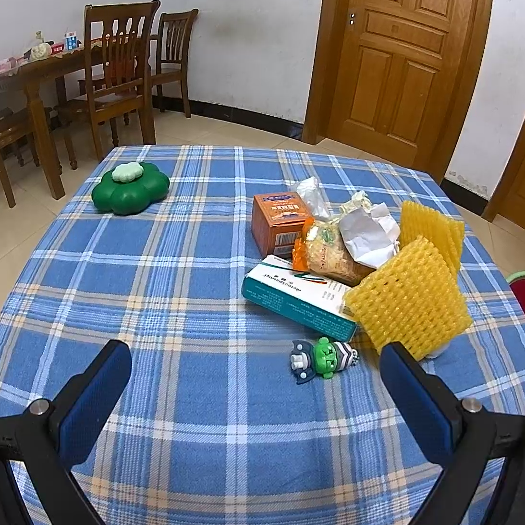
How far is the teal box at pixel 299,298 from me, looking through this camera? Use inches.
8.2 in
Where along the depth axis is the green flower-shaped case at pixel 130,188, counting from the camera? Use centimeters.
30.6 cm
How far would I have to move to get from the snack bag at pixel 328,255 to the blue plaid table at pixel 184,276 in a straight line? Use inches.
4.9 in
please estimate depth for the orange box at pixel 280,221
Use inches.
9.8 in
